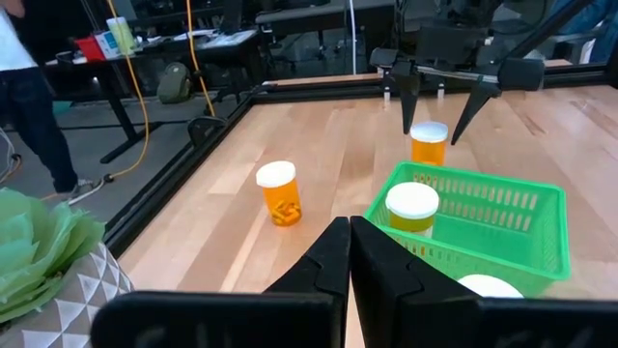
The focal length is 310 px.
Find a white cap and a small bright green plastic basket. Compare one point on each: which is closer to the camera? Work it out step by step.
White cap: at (412, 199), depth ≈ 28.0 cm
Small bright green plastic basket: at (498, 238), depth ≈ 31.5 cm
Depths: 28.0 < 31.5
Closer to the camera: white cap
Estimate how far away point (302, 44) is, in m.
3.195
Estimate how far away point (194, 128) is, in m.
0.612
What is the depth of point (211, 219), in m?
0.399
